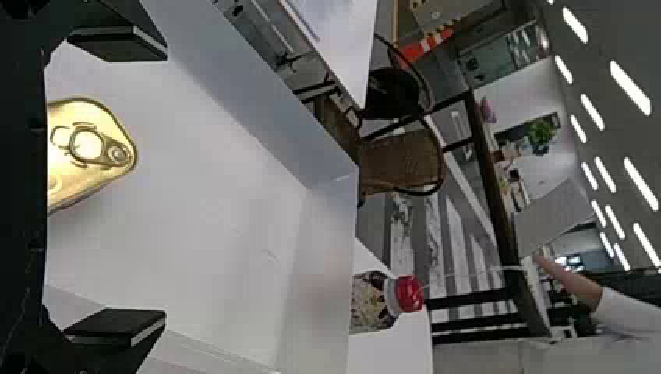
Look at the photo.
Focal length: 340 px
Is the gold rectangular tin at (86, 153) nearer the camera than pixel (194, 206), or is it the reverse?
(A) the gold rectangular tin at (86, 153)
(B) pixel (194, 206)
(A) the gold rectangular tin at (86, 153)
Is pixel (253, 315) nearer the camera than pixel (484, 162), or is it the reverse?
(A) pixel (484, 162)
(B) pixel (253, 315)
(B) pixel (253, 315)
Is pixel (345, 120) nearer the camera than pixel (625, 95), or is it the reverse?
(A) pixel (625, 95)
(B) pixel (345, 120)
(B) pixel (345, 120)
Is pixel (94, 242) nearer the camera than pixel (162, 243), or is it the reverse?
(A) pixel (94, 242)
(B) pixel (162, 243)
(A) pixel (94, 242)
Please estimate how far pixel (625, 95) lies from pixel (484, 162).
(A) 8.575 m
(B) 5.188 m
(C) 3.139 m
(B) 5.188 m
How much distance lies between pixel (194, 206) and the gold rectangular tin at (86, 153), point to point?
(A) 0.125 m
(B) 0.187 m
(A) 0.125 m
